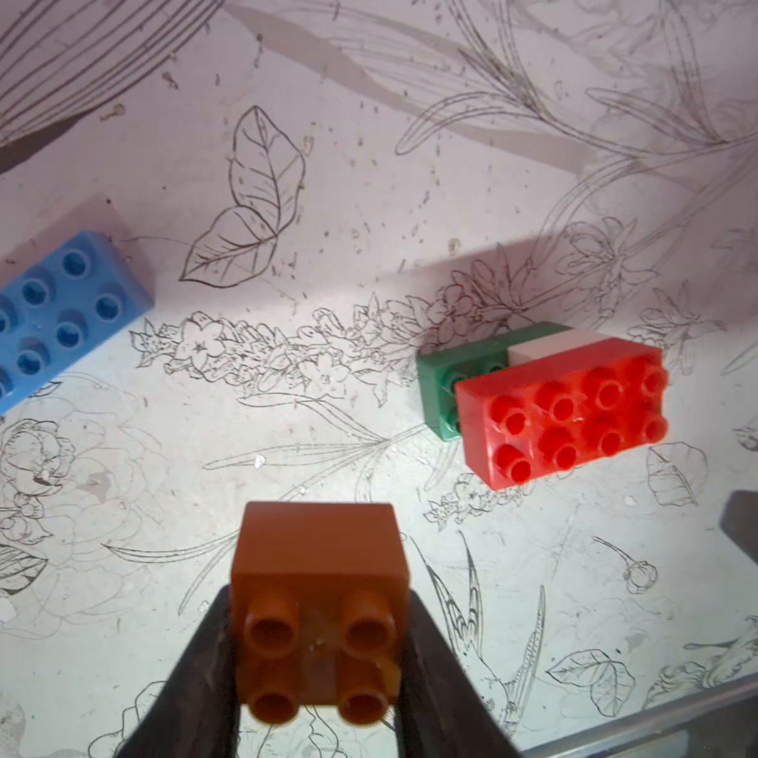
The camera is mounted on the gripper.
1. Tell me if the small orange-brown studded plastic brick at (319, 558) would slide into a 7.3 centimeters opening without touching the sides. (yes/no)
Yes.
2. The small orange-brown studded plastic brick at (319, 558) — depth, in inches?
Somewhere near 3.0 inches.
